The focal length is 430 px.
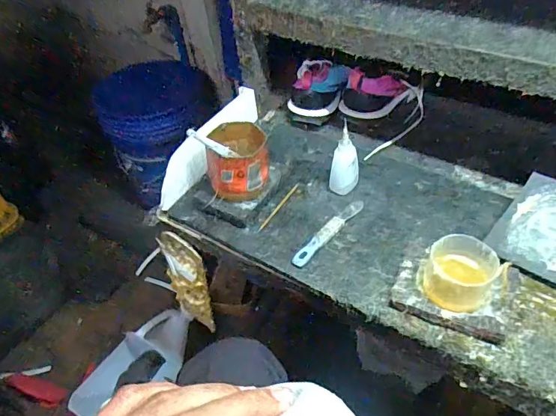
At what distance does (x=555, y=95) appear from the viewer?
456mm

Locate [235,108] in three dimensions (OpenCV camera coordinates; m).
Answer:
(-0.067, -0.158, 0.690)

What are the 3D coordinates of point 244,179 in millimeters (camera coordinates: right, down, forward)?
(-43, -36, 561)

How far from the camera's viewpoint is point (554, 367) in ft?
1.370

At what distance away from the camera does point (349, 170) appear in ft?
1.917

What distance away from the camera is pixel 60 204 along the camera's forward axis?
45.65 inches

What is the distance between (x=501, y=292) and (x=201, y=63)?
3.326 feet

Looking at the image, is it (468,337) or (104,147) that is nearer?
(468,337)

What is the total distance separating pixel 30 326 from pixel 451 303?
1103mm

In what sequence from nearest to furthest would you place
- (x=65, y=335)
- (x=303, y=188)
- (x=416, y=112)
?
(x=303, y=188) < (x=416, y=112) < (x=65, y=335)

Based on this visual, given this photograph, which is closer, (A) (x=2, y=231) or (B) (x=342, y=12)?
(B) (x=342, y=12)

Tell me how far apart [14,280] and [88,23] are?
675 mm

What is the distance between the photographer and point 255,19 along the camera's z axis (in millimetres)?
600

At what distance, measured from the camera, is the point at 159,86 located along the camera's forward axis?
3.948ft

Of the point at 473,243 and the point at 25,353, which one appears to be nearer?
the point at 473,243

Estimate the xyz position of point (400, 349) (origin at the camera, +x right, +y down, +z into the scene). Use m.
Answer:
(0.136, 0.158, 0.482)

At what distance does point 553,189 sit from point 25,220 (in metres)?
1.145

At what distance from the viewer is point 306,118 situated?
0.711 metres

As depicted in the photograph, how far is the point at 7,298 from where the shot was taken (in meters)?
1.101

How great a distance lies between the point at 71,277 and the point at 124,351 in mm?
370

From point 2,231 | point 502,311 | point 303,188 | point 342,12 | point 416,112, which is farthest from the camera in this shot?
point 2,231

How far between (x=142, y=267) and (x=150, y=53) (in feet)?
2.003

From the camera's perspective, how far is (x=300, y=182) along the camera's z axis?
2.063 feet
